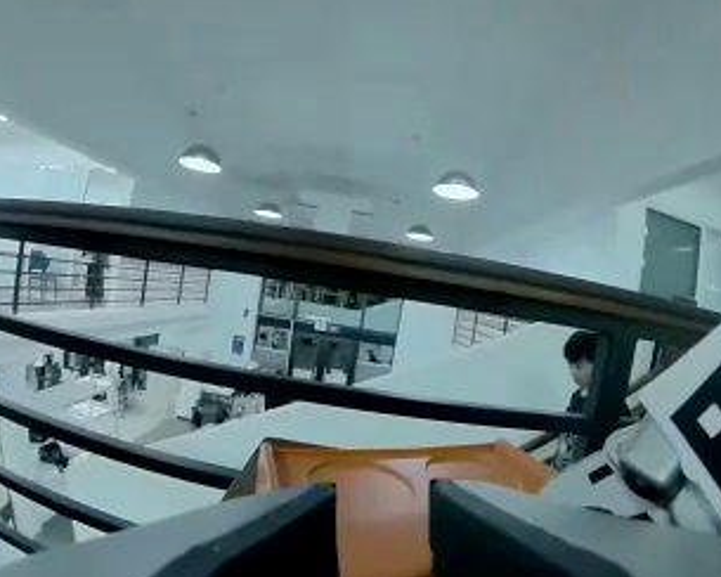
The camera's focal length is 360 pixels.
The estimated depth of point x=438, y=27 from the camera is 252.5 cm.
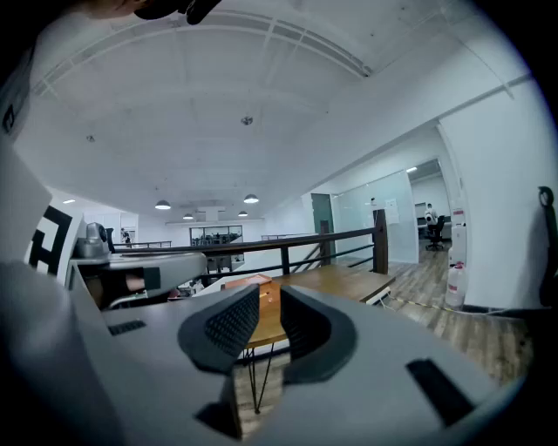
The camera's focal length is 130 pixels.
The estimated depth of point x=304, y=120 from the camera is 224.5 cm.
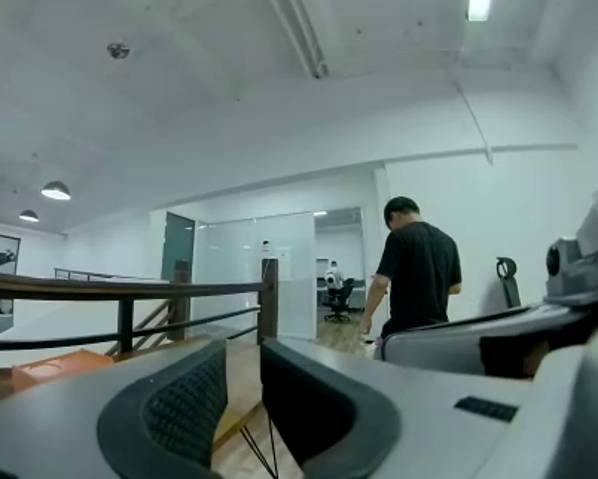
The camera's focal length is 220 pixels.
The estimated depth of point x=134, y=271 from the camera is 300.6 cm.
